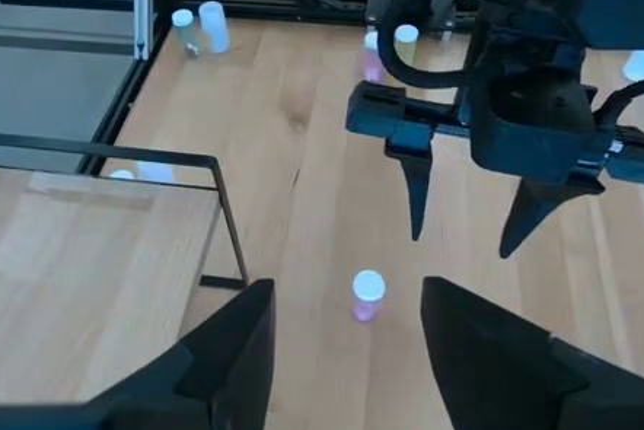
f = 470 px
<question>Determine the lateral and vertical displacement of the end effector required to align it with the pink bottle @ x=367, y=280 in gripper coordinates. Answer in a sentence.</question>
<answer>Move 4.0 centimeters to the right and 13.6 centimeters down.</answer>
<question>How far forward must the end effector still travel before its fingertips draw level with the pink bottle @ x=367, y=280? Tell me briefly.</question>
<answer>Estimated 26.3 centimeters.</answer>
